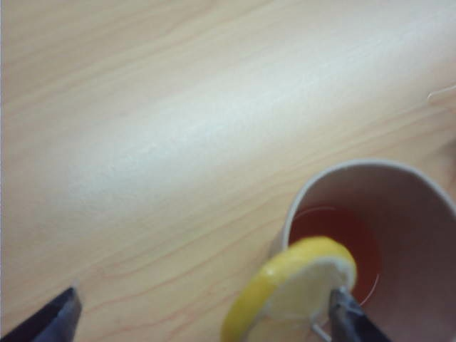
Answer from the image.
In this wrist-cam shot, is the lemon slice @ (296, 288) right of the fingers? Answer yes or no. Yes
